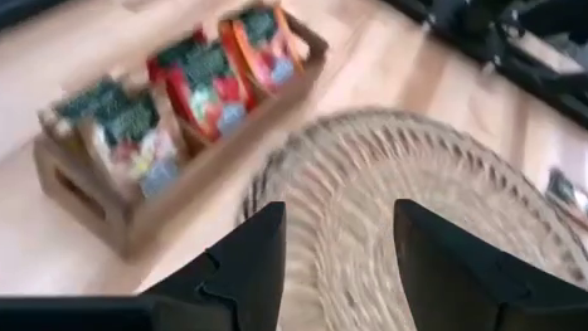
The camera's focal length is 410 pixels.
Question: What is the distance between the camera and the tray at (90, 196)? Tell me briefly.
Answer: It's roughly 0.25 meters from the lens.

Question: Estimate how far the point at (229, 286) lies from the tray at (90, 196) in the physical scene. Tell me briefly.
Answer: That's roughly 0.22 meters.

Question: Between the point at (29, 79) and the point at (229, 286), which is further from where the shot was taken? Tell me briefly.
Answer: The point at (29, 79) is more distant.

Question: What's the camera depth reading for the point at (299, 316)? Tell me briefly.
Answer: Depth: 0.28 meters.

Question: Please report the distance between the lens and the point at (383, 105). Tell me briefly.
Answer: Estimated at 0.45 meters.

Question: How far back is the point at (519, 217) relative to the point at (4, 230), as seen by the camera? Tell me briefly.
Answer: Something like 0.15 meters.

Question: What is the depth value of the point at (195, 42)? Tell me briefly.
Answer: It's 0.30 meters away.

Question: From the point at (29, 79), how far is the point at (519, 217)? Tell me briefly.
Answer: My estimate is 0.46 meters.

